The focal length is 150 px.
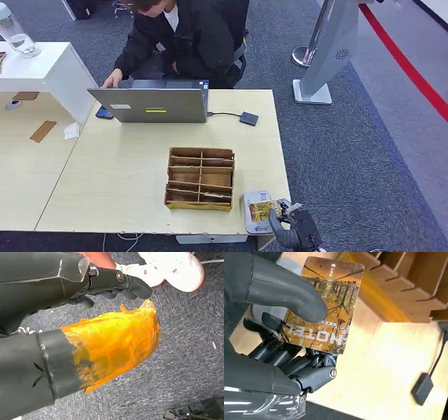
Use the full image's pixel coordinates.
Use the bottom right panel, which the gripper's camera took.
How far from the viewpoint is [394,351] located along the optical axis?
35.8cm

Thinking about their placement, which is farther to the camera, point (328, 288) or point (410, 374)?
point (410, 374)

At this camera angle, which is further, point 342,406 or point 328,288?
point 342,406

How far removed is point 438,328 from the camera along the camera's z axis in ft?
1.538

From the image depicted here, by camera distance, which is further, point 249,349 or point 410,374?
point 410,374

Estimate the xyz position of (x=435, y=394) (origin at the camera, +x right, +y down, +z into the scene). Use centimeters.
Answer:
(29.7, 17.5, 47.7)

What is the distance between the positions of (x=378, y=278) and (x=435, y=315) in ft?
0.343

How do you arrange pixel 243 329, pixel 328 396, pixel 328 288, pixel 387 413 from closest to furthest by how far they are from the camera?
1. pixel 328 288
2. pixel 243 329
3. pixel 328 396
4. pixel 387 413

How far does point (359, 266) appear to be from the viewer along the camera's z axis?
133mm

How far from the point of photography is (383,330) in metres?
0.332

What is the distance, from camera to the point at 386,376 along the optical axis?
1.132ft

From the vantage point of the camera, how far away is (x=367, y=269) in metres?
0.210

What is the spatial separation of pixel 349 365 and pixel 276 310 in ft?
0.525

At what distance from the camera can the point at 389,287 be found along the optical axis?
0.726ft

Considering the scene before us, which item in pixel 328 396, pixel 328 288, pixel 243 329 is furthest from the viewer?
pixel 328 396

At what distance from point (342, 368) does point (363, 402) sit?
93 millimetres

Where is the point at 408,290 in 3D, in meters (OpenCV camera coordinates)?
(0.094, -0.060, 0.207)

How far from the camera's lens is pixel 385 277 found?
208mm

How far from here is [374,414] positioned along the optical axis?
12.94 inches

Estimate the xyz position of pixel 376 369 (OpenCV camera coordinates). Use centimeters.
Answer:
(8.4, 7.0, 32.6)

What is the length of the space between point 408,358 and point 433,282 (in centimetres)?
22.1

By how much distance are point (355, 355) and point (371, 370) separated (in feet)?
0.181

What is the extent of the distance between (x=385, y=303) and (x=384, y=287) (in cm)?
4.1
